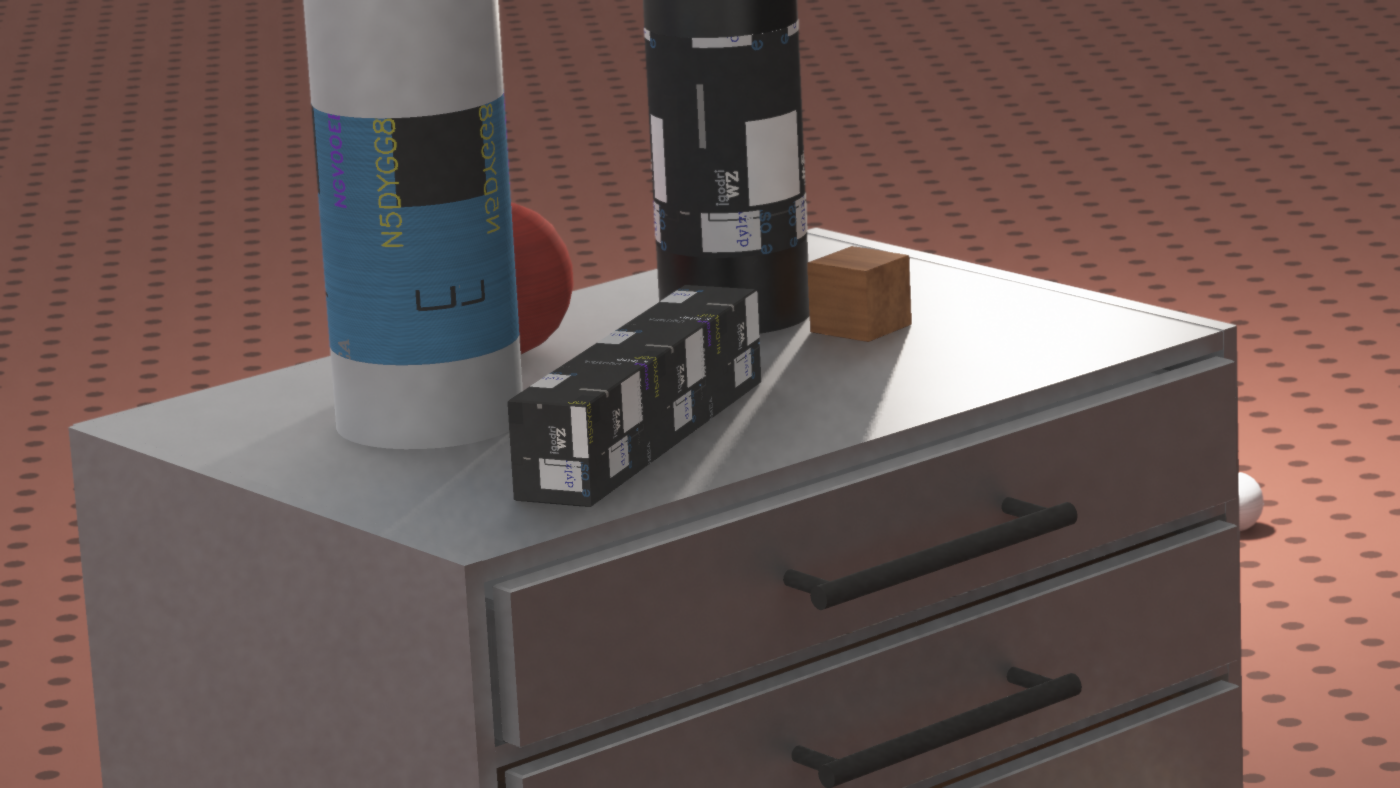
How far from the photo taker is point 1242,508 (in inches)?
111.46

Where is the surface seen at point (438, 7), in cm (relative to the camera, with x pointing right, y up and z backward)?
(-11.6, 17.2, -189.6)

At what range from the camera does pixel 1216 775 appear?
6.933ft

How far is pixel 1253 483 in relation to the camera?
2.841 metres

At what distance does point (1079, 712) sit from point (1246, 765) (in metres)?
0.439

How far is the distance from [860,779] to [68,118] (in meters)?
2.462

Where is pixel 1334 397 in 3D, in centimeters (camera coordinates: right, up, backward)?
(46.6, -0.3, -313.7)

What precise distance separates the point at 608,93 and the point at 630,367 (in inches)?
93.54

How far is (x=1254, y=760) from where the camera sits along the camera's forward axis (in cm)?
245.9

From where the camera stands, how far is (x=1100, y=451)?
2.013m

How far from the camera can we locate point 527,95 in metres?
4.261

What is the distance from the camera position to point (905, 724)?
196.1 centimetres

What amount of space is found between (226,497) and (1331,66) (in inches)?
97.11

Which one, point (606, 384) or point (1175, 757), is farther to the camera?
point (1175, 757)

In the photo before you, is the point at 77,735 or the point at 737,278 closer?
the point at 737,278

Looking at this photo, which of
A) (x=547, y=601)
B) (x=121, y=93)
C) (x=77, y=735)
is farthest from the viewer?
(x=121, y=93)

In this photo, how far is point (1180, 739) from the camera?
82.28 inches
